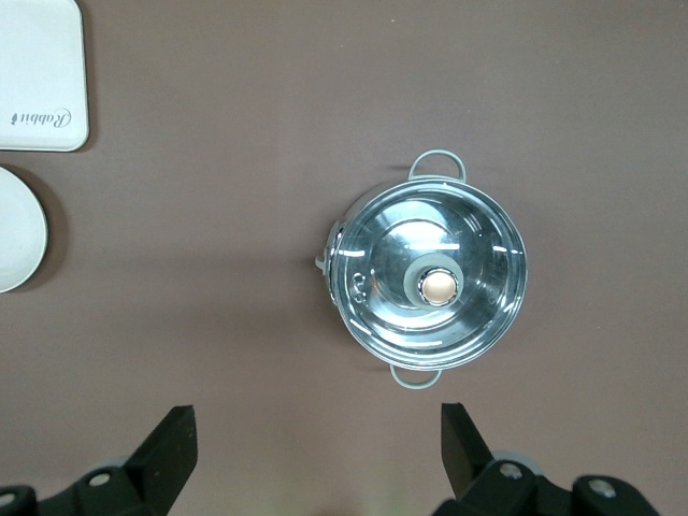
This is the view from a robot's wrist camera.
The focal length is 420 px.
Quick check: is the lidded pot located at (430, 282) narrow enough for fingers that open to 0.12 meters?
no
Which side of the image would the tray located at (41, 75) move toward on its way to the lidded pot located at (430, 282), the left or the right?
right
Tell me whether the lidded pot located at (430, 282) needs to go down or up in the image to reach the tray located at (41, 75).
up
